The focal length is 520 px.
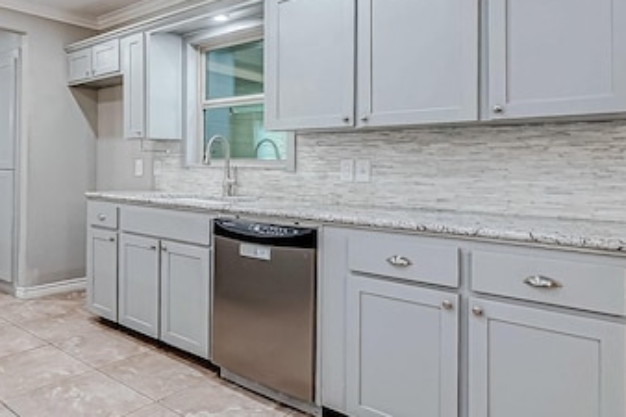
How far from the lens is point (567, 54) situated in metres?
2.11

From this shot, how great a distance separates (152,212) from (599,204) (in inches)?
87.0

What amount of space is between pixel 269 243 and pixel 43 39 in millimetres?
2975

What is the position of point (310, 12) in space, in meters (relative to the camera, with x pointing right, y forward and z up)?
(-0.02, 2.69, 1.03)

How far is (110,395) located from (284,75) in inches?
74.0

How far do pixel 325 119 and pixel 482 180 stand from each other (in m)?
0.79

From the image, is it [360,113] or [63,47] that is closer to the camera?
[360,113]

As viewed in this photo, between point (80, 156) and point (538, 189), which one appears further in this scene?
point (80, 156)

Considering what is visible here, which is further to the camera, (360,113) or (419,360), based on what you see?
(360,113)

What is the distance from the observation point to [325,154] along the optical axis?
312cm

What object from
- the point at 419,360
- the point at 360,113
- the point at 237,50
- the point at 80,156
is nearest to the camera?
the point at 419,360

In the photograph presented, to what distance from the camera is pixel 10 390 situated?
2450 millimetres

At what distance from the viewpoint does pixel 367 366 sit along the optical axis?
91.1 inches

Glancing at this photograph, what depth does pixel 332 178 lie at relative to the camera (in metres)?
3.09

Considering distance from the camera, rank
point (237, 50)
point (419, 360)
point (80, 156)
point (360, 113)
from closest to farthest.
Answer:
point (419, 360) → point (360, 113) → point (237, 50) → point (80, 156)

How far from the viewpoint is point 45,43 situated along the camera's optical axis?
3983 millimetres

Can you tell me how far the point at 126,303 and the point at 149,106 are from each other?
1377mm

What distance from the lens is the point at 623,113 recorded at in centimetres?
210

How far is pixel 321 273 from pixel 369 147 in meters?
0.87

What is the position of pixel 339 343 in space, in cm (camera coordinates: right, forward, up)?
(9, 237, -57)

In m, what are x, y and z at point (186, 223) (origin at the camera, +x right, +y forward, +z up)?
(-0.73, 2.89, -0.08)

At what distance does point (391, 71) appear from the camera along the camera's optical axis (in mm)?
2479

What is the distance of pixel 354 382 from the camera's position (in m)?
2.35
